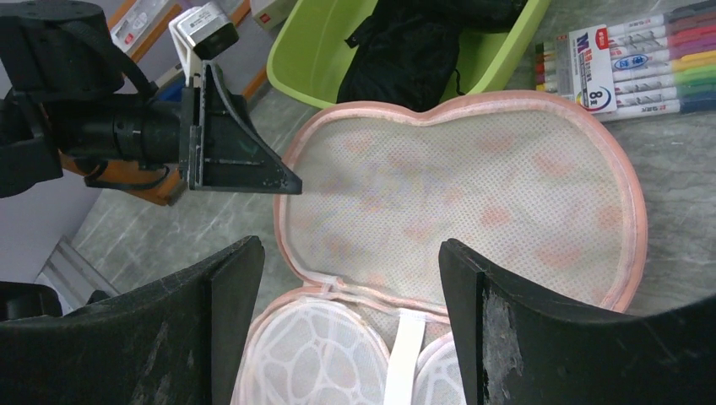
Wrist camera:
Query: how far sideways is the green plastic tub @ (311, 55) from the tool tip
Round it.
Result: Left: 6 cm
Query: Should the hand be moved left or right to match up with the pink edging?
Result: Right
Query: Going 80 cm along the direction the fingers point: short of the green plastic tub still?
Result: No
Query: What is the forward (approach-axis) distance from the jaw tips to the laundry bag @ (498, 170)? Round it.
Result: 13 cm
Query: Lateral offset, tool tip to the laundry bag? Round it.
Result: Right: 11 cm
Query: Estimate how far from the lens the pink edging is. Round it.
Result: 27 cm
